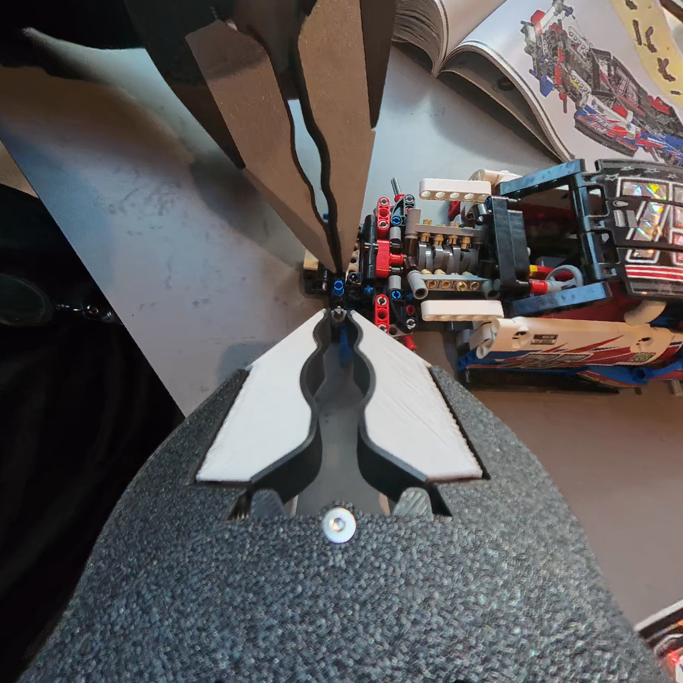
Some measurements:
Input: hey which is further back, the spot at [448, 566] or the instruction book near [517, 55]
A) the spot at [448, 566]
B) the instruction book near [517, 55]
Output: B
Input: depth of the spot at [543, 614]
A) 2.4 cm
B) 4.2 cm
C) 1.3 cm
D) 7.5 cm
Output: B
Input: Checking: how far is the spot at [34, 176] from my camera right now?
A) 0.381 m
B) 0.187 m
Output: B
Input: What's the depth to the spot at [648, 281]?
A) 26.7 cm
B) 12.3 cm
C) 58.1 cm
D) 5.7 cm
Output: B
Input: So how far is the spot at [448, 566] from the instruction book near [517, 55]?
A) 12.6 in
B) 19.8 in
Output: A
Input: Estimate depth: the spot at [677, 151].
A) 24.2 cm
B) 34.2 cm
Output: A
